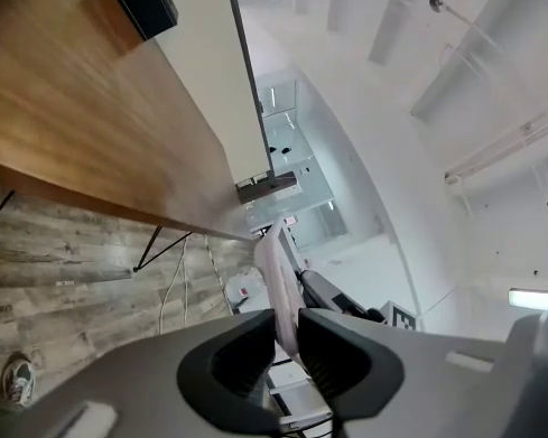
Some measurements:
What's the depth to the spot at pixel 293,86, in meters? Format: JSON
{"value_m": 3.271}
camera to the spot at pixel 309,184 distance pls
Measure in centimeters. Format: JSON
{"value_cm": 402.8}
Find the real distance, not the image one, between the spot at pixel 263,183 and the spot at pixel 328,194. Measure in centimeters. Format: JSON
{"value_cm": 248.1}
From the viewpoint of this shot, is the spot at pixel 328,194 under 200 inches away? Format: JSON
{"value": true}
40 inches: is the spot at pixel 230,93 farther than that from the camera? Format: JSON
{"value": false}
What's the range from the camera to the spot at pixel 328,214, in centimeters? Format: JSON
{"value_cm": 393.1}
